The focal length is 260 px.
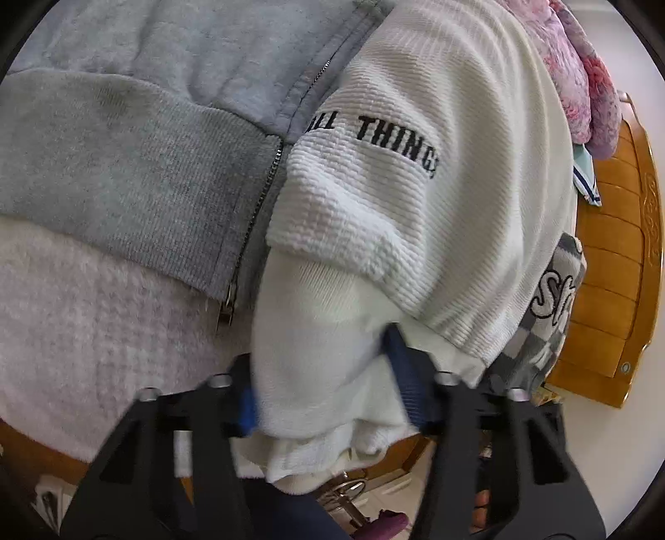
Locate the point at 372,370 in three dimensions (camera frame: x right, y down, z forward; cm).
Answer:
(1.8, 4.9, 11.2)

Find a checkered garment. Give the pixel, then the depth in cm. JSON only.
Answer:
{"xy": [548, 299], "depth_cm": 25.9}

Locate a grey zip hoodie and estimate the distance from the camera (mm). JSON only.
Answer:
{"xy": [137, 165], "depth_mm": 81}

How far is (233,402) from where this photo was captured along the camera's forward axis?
6.9 centimetres

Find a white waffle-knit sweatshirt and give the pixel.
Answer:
(437,137)

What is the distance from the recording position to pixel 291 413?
0.090 meters

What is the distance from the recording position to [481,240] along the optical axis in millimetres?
103

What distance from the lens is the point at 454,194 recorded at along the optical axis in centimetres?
10.0

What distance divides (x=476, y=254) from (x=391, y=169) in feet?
0.198

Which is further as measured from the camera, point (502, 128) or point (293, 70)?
point (293, 70)

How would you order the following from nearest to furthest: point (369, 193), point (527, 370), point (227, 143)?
point (369, 193) < point (227, 143) < point (527, 370)

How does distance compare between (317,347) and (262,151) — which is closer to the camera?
(317,347)

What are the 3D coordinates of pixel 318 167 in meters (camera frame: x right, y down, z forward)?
(-0.005, -0.031, 0.074)

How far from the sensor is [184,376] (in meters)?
0.112

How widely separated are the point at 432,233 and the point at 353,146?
51 millimetres

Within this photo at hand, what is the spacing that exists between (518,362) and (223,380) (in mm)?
388

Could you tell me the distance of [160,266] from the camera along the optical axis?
0.098 m

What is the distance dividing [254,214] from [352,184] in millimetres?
59

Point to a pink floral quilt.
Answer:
[582,74]

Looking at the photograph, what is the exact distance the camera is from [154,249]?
0.310 ft

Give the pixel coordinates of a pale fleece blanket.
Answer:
[83,315]

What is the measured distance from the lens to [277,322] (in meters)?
0.081
